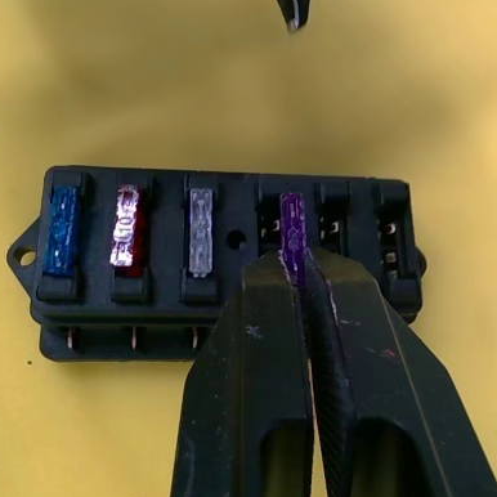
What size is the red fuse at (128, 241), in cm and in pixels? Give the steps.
Actual size ≈ 2.3 cm
Edge pixels: (128, 184), (128, 276)
Size in the image = 276 - 184 = 92 px
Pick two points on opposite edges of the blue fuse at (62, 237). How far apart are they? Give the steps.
Actual size ≈ 2.2 cm
Edge pixels: (58, 276), (68, 185)
Size in the image = sqrt((68 - 58)^2 + (276 - 185)^2) = 92 px
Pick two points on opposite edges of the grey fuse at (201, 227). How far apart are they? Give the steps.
Actual size ≈ 2.3 cm
Edge pixels: (201, 188), (201, 277)
Size in the image = 277 - 188 = 89 px
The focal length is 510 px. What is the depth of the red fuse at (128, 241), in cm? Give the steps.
Depth = focal length * actual size / size in the image = 510 * 2.3 / 92 = 12.8 cm
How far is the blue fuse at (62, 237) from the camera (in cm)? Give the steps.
Depth = focal length * actual size / size in the image = 510 * 2.2 / 92 = 12.2 cm
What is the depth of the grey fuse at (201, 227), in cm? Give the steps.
Depth = focal length * actual size / size in the image = 510 * 2.3 / 89 = 13.2 cm
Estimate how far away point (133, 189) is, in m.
0.124
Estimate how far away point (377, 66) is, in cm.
16.9
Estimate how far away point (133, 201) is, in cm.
12.3
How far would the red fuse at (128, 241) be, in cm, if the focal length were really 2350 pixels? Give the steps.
Depth = focal length * actual size / size in the image = 2350 * 2.3 / 92 = 58.8 cm
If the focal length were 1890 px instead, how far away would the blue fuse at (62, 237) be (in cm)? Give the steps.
Depth = focal length * actual size / size in the image = 1890 * 2.2 / 92 = 45.2 cm
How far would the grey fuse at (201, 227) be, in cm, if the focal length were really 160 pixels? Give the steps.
Depth = focal length * actual size / size in the image = 160 * 2.3 / 89 = 4.1 cm
